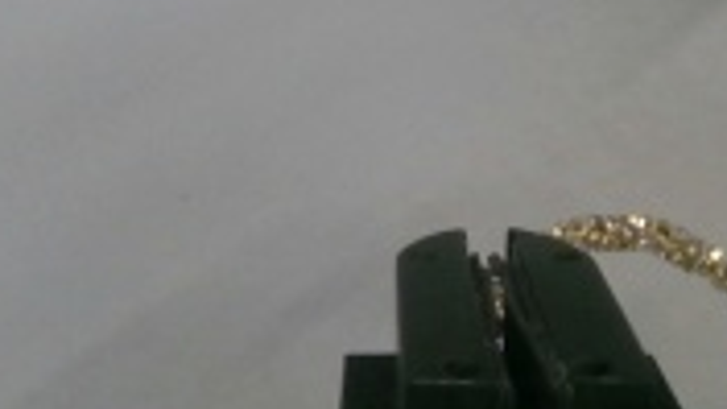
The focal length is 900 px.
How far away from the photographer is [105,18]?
0.187 metres

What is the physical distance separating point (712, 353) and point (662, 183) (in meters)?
0.035

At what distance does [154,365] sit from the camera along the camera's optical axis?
0.149m

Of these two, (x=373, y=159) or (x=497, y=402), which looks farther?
(x=373, y=159)

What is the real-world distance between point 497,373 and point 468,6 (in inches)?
5.19

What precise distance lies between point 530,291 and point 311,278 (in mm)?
75

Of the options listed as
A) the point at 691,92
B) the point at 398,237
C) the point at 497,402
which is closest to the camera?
the point at 497,402

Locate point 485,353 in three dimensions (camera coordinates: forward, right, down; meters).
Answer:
(0.079, 0.011, 0.013)

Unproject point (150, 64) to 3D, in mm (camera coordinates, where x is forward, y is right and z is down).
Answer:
(182, -42, -28)

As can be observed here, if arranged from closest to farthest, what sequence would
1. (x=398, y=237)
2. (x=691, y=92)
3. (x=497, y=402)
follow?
(x=497, y=402)
(x=398, y=237)
(x=691, y=92)

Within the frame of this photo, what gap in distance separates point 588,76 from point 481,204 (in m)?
0.040

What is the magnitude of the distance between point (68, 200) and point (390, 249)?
0.194 ft

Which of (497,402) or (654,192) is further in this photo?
(654,192)

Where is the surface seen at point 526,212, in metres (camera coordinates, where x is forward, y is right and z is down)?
(0.169, 0.031, 0.002)

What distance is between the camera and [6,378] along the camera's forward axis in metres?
0.147

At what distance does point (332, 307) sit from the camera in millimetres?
156

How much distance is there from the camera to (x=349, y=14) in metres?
0.191

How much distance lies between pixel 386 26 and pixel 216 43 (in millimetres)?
35

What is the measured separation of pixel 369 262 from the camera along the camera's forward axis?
16.1 centimetres

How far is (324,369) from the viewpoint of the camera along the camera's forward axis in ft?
0.492

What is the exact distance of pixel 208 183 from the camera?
16.8 cm

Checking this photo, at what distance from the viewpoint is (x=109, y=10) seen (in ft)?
0.618

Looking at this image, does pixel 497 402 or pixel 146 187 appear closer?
pixel 497 402
